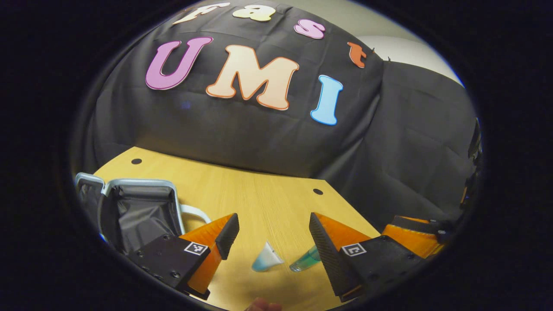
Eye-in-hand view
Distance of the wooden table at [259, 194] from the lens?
47.4 cm
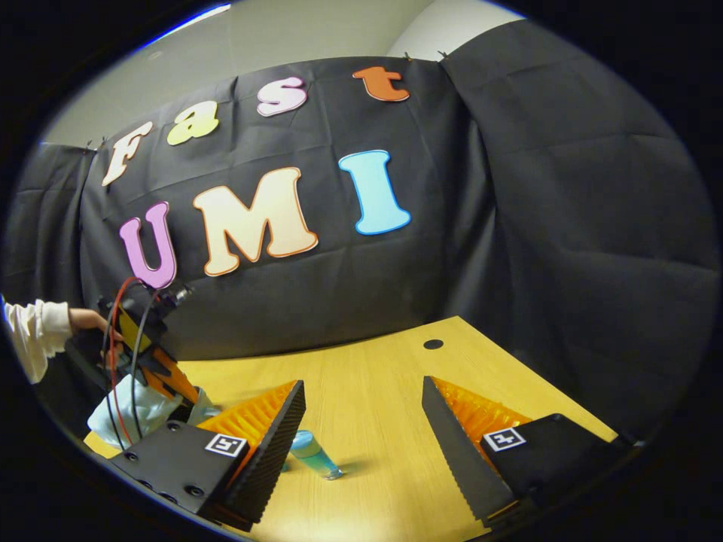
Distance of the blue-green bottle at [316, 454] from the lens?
21.0 cm
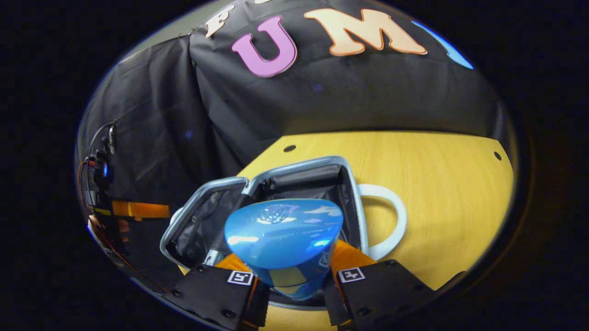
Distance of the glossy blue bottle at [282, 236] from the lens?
5.6 cm
